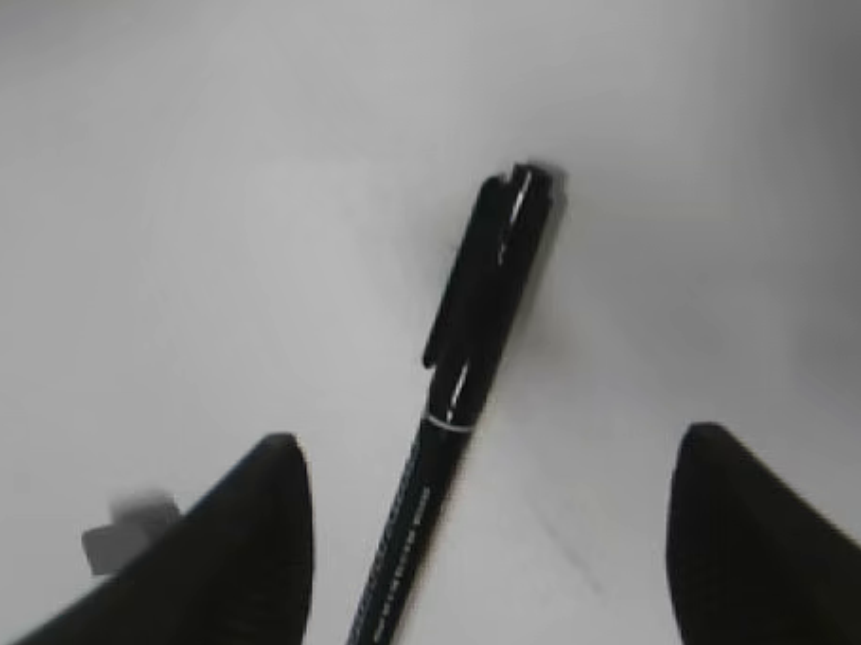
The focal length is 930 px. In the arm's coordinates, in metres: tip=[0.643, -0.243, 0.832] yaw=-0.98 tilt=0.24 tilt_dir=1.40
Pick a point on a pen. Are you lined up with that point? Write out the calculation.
Pen: pixel (511, 209)
Going straight down, the gripper lands at: (536, 370)
Offset right in the image ~ -0.004 m
Offset up in the image ~ 0.030 m
Image right, in the arm's axes = (cos(yaw), sin(yaw)) = (cos(-0.98), sin(-0.98)) = (0.557, -0.830)
Image up, in the arm's axes = (-sin(yaw), cos(yaw)) = (0.830, 0.557)
Move = offset right * image right + offset up * image up = -0.004 * (0.557, -0.830) + 0.030 * (0.830, 0.557) = (0.023, 0.020) m
New position = tip + move = (0.643, -0.243) + (0.023, 0.020) = (0.666, -0.223) m
Length of the move = sqrt(0.023**2 + 0.020**2) = 0.030 m
Lined up (within 0.02 m)? 0.030 >= 0.02, so no
